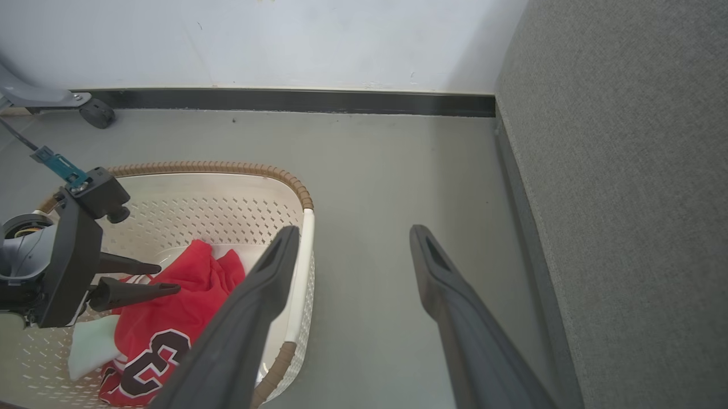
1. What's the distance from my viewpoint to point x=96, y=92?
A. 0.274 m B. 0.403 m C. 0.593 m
C.
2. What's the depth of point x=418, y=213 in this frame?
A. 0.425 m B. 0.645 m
A.
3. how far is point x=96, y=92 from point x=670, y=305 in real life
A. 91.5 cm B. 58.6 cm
A.
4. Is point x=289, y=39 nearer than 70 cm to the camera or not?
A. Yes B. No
A.
